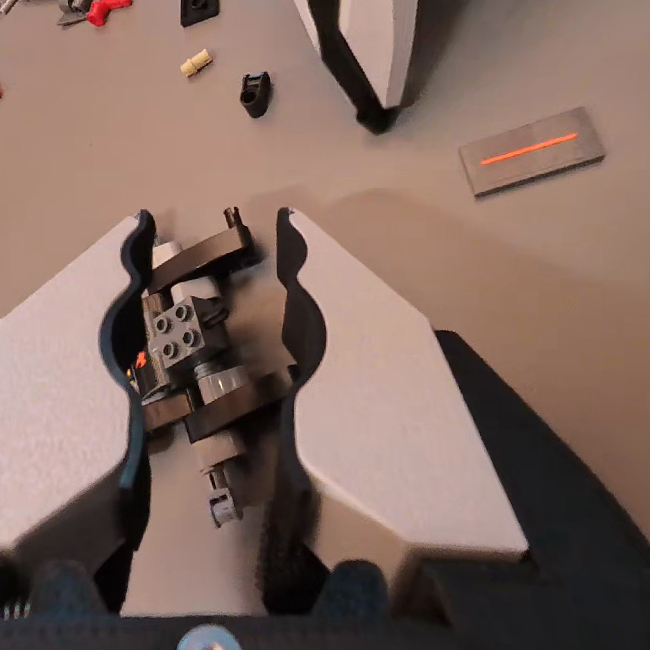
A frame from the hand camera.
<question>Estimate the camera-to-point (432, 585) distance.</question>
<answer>It's roughly 6.5 centimeters from the lens.</answer>
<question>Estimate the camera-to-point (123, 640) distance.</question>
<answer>It's roughly 5.1 centimeters from the lens.</answer>
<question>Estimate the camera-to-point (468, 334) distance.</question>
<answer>It's roughly 16.2 centimeters from the lens.</answer>
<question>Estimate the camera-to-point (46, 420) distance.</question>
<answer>It's roughly 7.2 centimeters from the lens.</answer>
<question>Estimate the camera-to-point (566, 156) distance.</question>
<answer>It's roughly 16.3 centimeters from the lens.</answer>
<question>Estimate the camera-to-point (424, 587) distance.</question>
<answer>It's roughly 6.7 centimeters from the lens.</answer>
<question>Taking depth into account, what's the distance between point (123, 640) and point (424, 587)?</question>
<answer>Looks like 3.2 centimeters.</answer>
